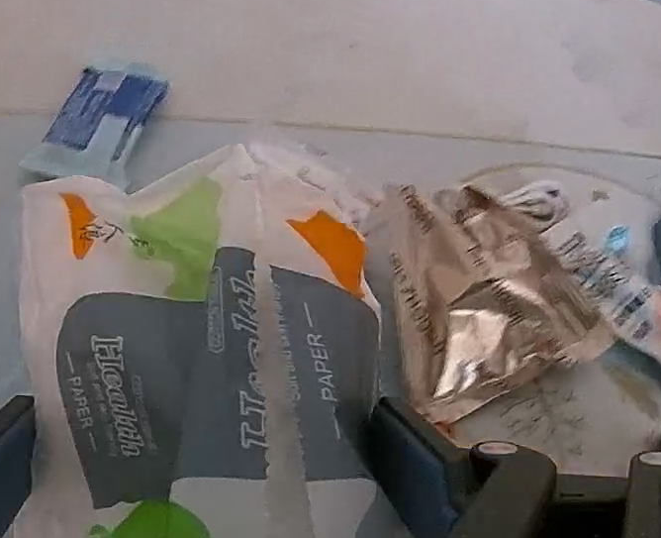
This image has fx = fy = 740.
The photo places the spot at pixel (315, 97) at a depth of 41 centimetres.
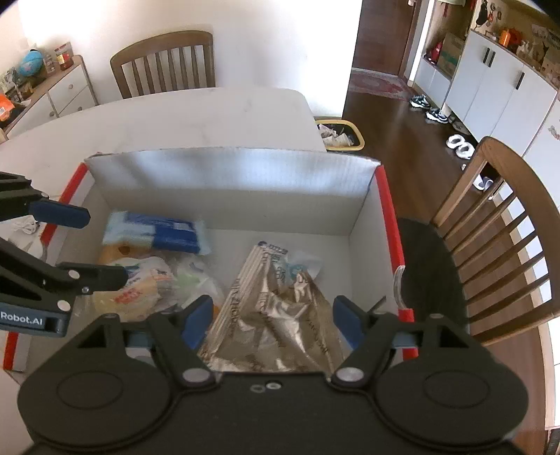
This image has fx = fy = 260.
The photo places the spot at pixel (151, 164) at a depth of 21 centimetres.
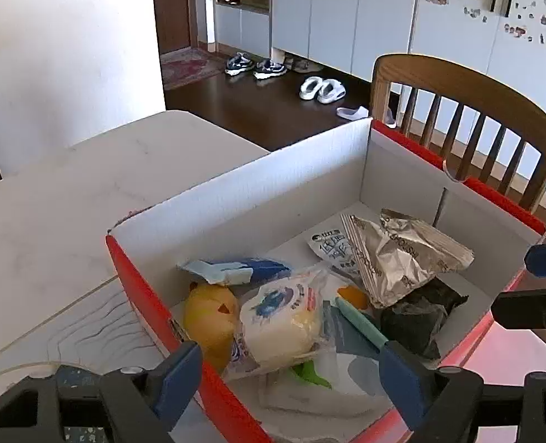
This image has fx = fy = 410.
The photo places the spot at pixel (221, 15) at a depth of 272 centimetres.
